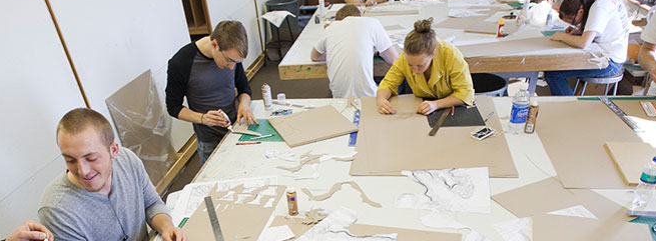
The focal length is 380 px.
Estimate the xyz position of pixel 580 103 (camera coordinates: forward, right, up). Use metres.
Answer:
(2.01, 1.31, 0.09)

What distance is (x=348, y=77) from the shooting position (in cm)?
251

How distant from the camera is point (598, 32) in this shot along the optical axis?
2713mm

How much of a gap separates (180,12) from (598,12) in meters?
3.24

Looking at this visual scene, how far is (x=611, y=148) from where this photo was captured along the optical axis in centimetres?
159

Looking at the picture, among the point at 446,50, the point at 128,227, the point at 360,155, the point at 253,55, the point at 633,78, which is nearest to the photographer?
the point at 128,227

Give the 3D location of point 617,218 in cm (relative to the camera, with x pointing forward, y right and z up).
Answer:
(128, 95, -32)

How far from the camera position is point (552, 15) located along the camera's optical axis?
11.7 ft

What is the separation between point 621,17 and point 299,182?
270 cm

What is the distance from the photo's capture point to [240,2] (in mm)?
4714

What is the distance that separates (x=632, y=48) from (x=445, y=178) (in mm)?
2905

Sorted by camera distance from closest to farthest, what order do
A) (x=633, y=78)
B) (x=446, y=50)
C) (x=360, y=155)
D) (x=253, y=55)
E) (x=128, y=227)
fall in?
1. (x=128, y=227)
2. (x=360, y=155)
3. (x=446, y=50)
4. (x=633, y=78)
5. (x=253, y=55)

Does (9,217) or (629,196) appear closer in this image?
(629,196)

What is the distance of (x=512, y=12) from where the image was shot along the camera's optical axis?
3892mm

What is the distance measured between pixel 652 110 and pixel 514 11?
2365mm

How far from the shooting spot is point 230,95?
2242 millimetres

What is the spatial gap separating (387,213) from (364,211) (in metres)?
0.08

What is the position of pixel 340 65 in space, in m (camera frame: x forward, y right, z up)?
(2.51, 0.08, 0.37)

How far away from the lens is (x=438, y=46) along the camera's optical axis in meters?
2.04

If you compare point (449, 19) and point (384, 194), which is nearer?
point (384, 194)

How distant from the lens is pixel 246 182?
62.2 inches

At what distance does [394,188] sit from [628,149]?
0.98 metres

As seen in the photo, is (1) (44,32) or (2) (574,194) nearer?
(2) (574,194)
